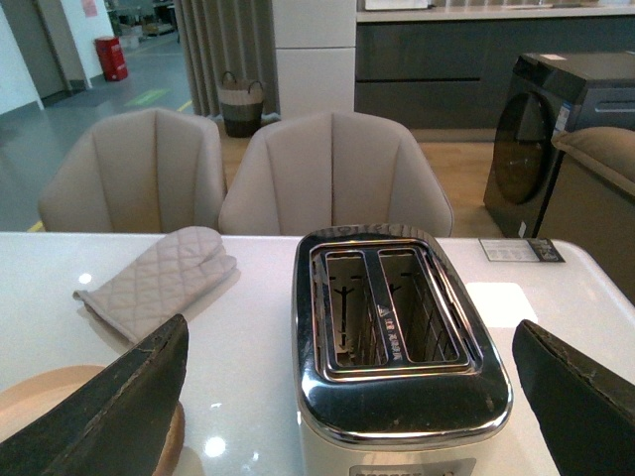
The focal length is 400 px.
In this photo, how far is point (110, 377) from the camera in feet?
0.24

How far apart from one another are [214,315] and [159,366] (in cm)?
53.1

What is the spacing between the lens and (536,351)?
0.09 metres

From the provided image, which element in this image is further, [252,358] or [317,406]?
[252,358]

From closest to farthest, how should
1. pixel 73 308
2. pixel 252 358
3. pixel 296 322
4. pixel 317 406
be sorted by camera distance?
pixel 317 406 → pixel 296 322 → pixel 252 358 → pixel 73 308

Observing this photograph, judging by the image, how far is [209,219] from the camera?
2.870 ft

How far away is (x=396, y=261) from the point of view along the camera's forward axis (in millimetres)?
407

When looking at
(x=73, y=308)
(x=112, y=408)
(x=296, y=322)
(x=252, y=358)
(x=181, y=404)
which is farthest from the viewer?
(x=73, y=308)

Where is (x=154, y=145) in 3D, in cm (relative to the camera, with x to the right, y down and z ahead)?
(-39.7, -23.7, 95.8)

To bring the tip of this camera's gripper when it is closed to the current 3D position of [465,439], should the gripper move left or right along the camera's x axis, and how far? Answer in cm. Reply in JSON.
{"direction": "right", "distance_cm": 8.4}

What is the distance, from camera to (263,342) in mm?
549

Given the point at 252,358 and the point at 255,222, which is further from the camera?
the point at 255,222

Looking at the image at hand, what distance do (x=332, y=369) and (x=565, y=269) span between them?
0.58 metres

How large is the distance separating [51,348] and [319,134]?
2.063ft

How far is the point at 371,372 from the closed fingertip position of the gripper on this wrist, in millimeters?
191

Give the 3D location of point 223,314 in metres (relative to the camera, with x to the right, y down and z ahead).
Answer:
(-0.141, 0.109, 0.594)

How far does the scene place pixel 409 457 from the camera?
0.26 meters

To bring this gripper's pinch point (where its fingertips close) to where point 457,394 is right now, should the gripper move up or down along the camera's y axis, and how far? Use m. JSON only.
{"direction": "down", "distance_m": 0.078}

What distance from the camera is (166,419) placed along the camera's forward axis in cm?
8.7

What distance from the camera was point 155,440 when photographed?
0.08 m

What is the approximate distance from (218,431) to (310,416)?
0.770ft

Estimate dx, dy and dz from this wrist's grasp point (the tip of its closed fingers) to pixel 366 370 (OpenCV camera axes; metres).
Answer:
(0.027, 0.067, 0.177)

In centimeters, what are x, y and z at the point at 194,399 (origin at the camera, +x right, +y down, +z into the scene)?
(-14.8, 18.9, 47.5)

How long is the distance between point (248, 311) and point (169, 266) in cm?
16.2

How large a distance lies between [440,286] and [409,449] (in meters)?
0.16

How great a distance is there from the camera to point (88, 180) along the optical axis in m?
0.95

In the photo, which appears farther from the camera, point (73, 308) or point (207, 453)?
point (73, 308)
